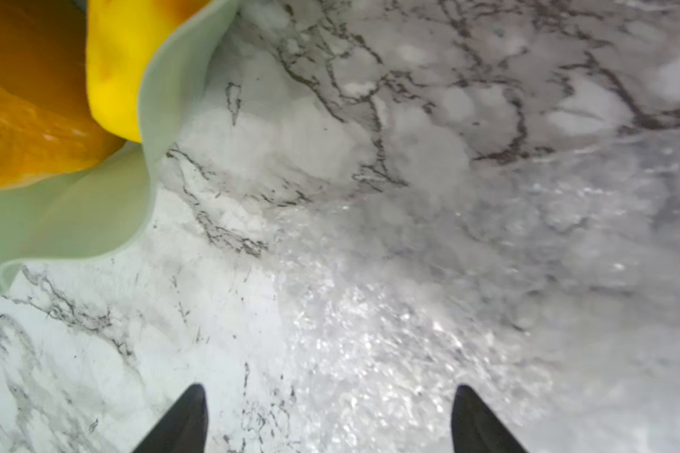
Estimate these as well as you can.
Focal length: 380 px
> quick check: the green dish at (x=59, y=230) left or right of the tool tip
left
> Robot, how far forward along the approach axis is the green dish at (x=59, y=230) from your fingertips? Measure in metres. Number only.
0.034
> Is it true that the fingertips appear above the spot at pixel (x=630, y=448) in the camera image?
yes
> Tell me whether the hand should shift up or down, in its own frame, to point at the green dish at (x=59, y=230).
up
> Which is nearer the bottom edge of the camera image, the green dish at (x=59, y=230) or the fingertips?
the fingertips
